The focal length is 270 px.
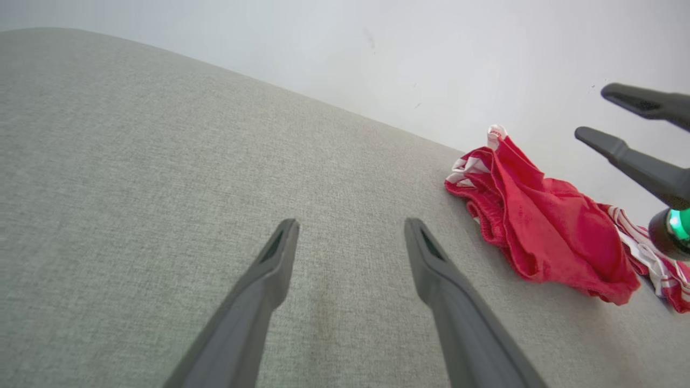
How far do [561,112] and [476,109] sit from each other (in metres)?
0.23

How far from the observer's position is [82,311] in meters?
0.10

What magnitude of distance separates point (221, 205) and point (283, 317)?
3.04 inches

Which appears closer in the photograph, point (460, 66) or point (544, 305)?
point (544, 305)

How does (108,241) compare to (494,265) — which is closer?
(108,241)

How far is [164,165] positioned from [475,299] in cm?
18.8

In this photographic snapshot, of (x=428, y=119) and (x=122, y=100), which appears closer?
(x=122, y=100)

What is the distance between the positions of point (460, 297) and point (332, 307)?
0.09 m

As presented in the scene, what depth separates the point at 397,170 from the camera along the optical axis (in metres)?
0.27

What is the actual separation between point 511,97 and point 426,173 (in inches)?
18.57

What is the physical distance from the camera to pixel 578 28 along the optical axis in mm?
514

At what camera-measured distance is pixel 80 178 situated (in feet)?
0.47

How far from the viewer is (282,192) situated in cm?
18.9

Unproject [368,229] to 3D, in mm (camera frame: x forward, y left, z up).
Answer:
(191, -19, -32)

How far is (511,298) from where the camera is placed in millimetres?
198

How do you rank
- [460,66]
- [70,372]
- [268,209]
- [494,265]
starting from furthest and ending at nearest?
[460,66], [494,265], [268,209], [70,372]

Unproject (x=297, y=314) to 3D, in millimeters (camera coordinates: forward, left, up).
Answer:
(133, 23, -65)

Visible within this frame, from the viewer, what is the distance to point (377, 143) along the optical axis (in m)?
0.31

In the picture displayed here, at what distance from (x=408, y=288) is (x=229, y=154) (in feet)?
0.52

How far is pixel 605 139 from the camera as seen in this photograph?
17.3 cm

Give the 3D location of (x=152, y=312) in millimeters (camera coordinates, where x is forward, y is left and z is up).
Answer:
(114, 84, -56)

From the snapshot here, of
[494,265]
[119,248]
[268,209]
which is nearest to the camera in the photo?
[119,248]

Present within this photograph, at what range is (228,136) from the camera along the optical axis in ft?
0.71
